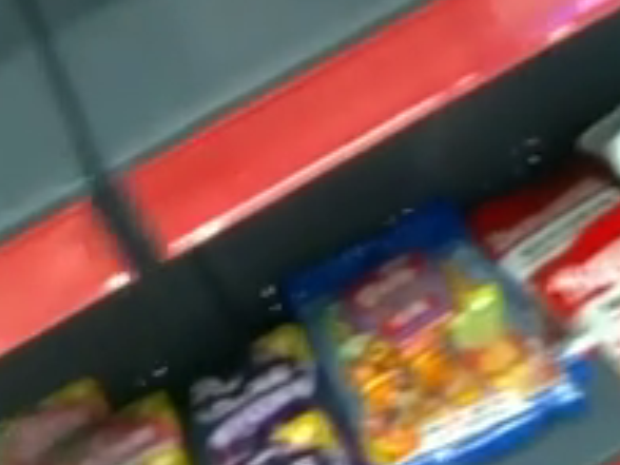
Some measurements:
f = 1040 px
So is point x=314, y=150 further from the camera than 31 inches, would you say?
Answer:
No.
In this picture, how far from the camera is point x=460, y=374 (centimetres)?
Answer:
Point x=460, y=374 sits about 79.2 centimetres away.
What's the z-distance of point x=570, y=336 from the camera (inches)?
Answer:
Around 31.5 inches.
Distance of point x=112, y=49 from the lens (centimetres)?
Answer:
I'd say 52.2 centimetres.
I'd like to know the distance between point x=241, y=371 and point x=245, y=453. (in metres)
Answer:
They're about 0.082 metres apart.
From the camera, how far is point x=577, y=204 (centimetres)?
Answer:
Roughly 89.6 centimetres.
